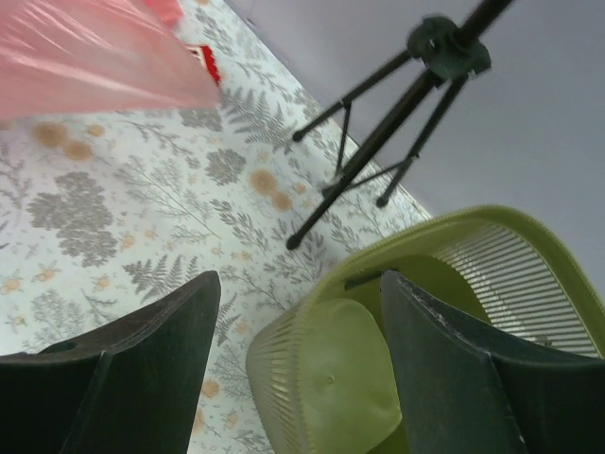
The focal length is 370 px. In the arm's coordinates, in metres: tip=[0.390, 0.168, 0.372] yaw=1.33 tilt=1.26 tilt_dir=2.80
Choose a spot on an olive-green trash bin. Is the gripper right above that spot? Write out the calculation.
Olive-green trash bin: pixel (488, 260)
Going straight down, the gripper lands at: (218, 343)
Offset right in the image ≈ 0.212 m
Offset up in the image ≈ 0.060 m
Image right, in the arm's axes = (cos(yaw), sin(yaw)) = (cos(1.33), sin(1.33)) = (0.238, 0.971)
Image up, in the arm's axes = (-sin(yaw), cos(yaw)) = (-0.971, 0.238)
Move = offset right × image right + offset up × image up = 0.212 × (0.238, 0.971) + 0.060 × (-0.971, 0.238) = (-0.008, 0.220) m
New position = tip + move = (0.390, 0.168) + (-0.008, 0.220) = (0.382, 0.388) m
Length of the move = √((-0.008)² + 0.220²) = 0.220 m
Lined up (within 0.02 m)? 0.220 ≥ 0.02, so no
